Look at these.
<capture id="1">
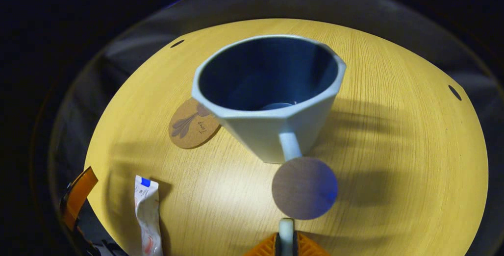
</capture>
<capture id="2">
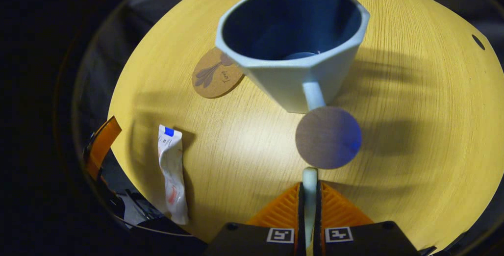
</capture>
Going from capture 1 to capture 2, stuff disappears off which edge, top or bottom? top
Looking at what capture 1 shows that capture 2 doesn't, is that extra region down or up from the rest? up
